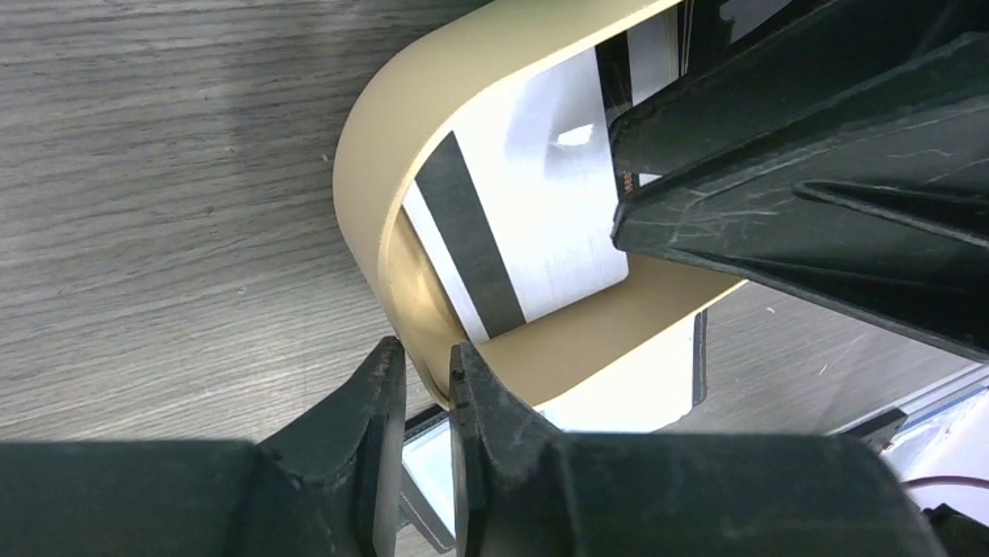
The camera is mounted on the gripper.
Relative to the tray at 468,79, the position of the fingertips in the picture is lower.
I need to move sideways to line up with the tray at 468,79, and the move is 0.3in right.
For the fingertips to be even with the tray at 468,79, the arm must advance 0.4in.
